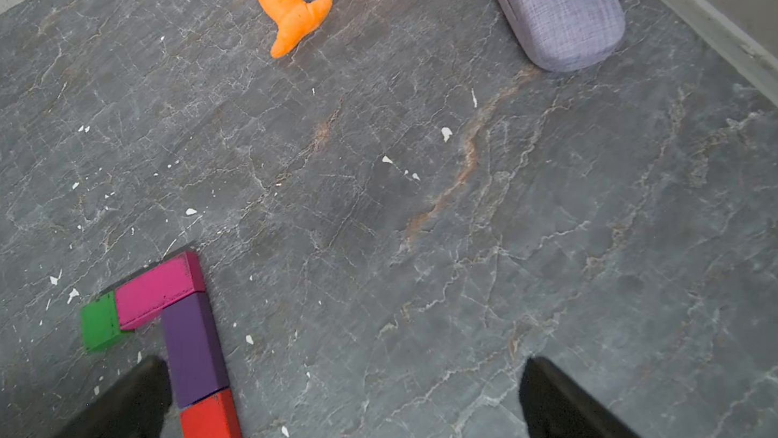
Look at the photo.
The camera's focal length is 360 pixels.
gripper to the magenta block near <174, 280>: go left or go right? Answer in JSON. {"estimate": "left"}
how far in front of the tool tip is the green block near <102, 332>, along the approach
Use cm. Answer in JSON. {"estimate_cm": 11.6}
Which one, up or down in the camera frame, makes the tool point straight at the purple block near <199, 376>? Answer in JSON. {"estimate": "down"}
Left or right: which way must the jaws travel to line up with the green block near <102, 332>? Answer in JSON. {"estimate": "left"}
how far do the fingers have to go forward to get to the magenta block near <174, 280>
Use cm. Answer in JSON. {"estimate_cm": 13.2}
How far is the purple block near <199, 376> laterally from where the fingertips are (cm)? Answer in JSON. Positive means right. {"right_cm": -9.9}
